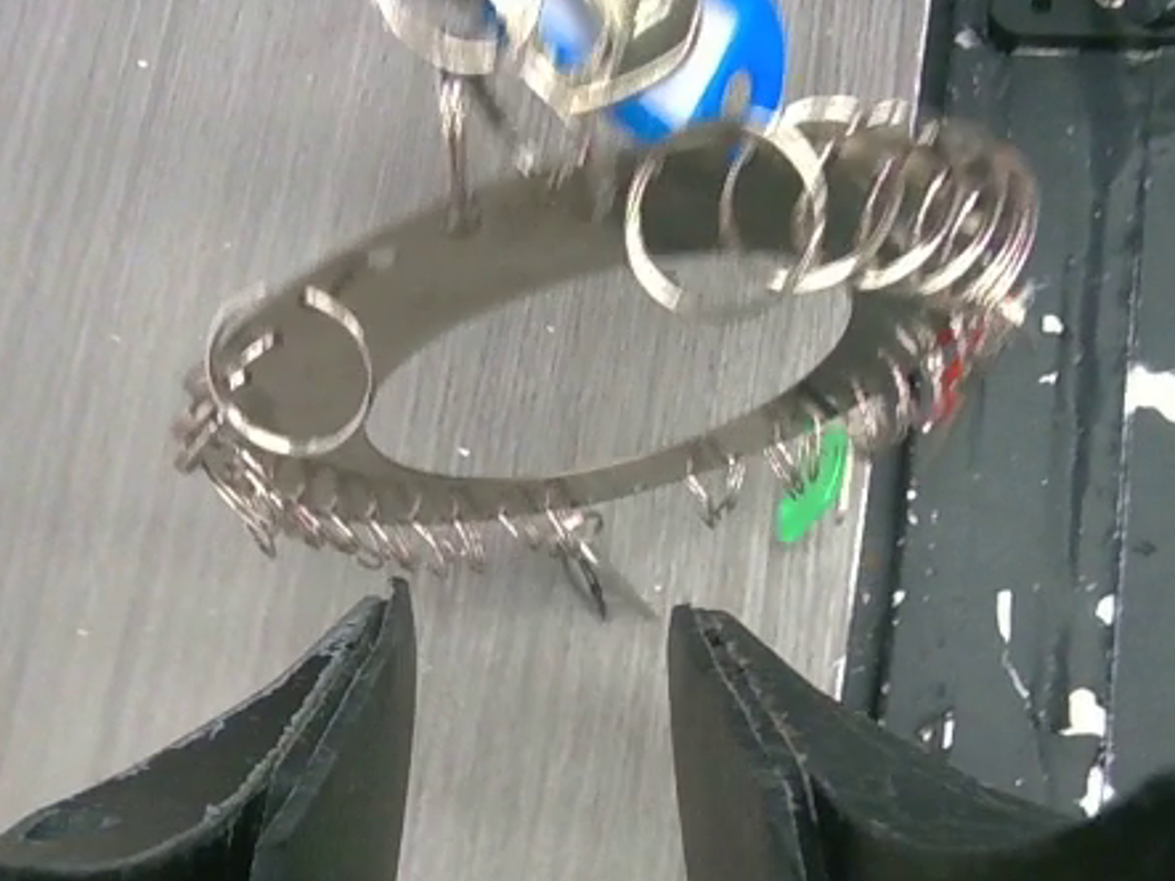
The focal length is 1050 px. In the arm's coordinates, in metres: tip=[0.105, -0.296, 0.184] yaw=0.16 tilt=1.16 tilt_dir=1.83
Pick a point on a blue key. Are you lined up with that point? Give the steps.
Blue key: at (738, 54)
Going straight down, the gripper lands at: (677, 713)
Offset right in the image ≈ 0.032 m
Offset up in the image ≈ 0.058 m
Image right, in the arm's axes = (cos(yaw), sin(yaw)) = (cos(0.16), sin(0.16)) = (0.987, 0.159)
Image up, in the arm's axes = (-sin(yaw), cos(yaw)) = (-0.159, 0.987)
Move = offset right × image right + offset up × image up = 0.032 × (0.987, 0.159) + 0.058 × (-0.159, 0.987) = (0.022, 0.062) m
Target = tip + move = (0.105, -0.296) + (0.022, 0.062) = (0.127, -0.234) m
Distance to move = √(0.022² + 0.062²) = 0.066 m
Lined up (within 0.02 m)? 0.066 ≥ 0.02, so no
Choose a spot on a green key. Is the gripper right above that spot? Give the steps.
Green key: at (802, 510)
Going straight down, the gripper lands at: (677, 713)
Offset right in the image ≈ 0.039 m
Offset up in the image ≈ 0.059 m
Image right, in the arm's axes = (cos(yaw), sin(yaw)) = (cos(0.16), sin(0.16)) = (0.987, 0.159)
Image up, in the arm's axes = (-sin(yaw), cos(yaw)) = (-0.159, 0.987)
Move = offset right × image right + offset up × image up = 0.039 × (0.987, 0.159) + 0.059 × (-0.159, 0.987) = (0.029, 0.064) m
Target = tip + move = (0.105, -0.296) + (0.029, 0.064) = (0.134, -0.232) m
Distance to move = √(0.029² + 0.064²) = 0.070 m
Lined up (within 0.02 m)? 0.070 ≥ 0.02, so no
